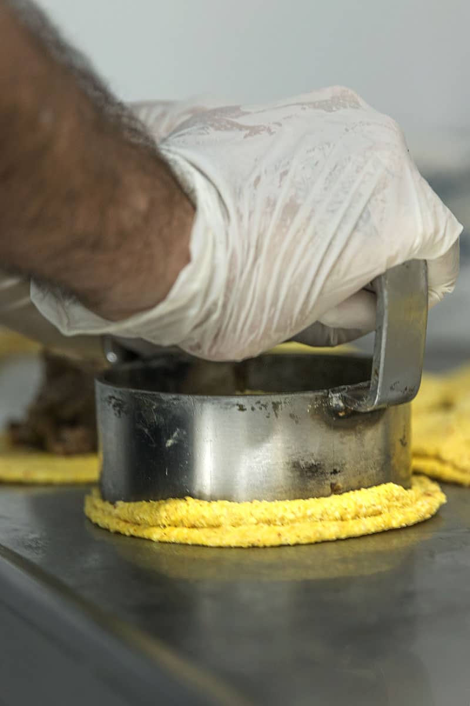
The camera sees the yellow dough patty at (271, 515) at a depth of 0.468 meters.
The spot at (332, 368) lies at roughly 0.548 meters from the camera.
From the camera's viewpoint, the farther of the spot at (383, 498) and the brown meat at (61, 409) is the brown meat at (61, 409).
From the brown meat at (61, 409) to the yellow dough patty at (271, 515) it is 0.222 meters.
